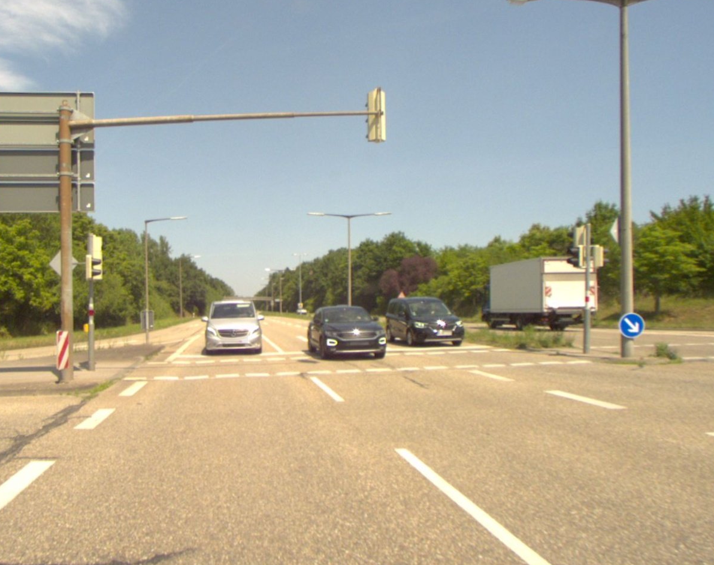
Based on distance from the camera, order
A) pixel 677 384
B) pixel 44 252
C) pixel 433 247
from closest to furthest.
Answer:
1. pixel 677 384
2. pixel 44 252
3. pixel 433 247

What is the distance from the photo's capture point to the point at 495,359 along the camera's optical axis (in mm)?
16786

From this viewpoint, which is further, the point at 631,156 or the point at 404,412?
the point at 631,156

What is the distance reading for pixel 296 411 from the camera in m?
8.66

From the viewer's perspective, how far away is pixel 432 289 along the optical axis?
2912 inches

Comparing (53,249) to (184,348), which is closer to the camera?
(184,348)

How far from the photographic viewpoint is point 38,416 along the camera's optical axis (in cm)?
770

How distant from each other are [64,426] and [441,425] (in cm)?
534

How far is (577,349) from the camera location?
19.6 meters

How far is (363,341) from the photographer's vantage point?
16.1 meters

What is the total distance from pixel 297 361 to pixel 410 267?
62.9 metres

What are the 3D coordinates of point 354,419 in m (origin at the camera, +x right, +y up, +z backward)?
(-0.12, -2.01, -8.10)

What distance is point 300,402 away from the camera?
9.53 m

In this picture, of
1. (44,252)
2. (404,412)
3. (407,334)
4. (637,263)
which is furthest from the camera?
(637,263)

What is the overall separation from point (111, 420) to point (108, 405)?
1340 mm

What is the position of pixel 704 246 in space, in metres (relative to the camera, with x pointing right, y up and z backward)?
(22.54, 2.21, -44.44)

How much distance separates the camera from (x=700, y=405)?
31.5ft

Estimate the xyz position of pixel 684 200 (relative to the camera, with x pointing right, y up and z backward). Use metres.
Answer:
(23.41, 5.98, -48.85)

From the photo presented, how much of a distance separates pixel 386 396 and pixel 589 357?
27.8 feet

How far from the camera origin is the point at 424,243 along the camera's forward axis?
272ft

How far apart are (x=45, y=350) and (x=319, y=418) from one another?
18.4 meters

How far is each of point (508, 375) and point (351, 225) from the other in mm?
34163

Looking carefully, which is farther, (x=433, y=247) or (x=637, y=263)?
(x=433, y=247)
